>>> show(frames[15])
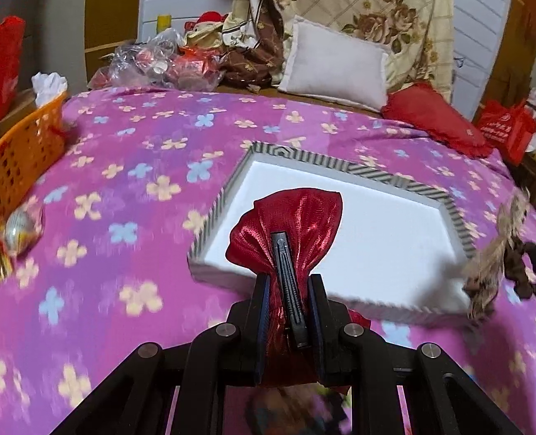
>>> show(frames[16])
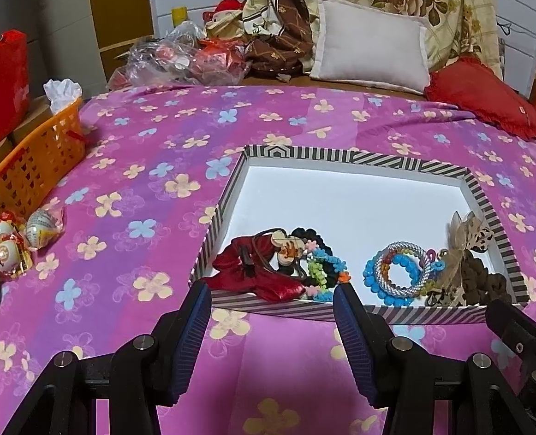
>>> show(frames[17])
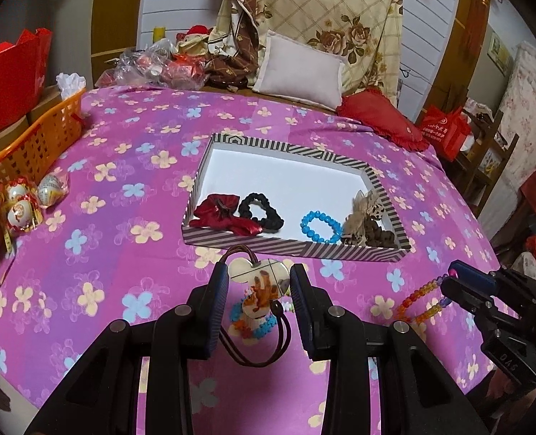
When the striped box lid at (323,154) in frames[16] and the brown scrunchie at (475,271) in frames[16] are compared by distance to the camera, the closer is the brown scrunchie.
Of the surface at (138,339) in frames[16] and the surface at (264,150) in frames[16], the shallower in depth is the surface at (138,339) in frames[16].
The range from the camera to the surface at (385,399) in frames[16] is 6.2 centimeters.
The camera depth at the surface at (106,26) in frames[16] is 94.9 centimeters.
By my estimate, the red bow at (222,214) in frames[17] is 24.9 centimeters from the camera.
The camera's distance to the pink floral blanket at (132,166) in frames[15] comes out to 35.7 centimeters.
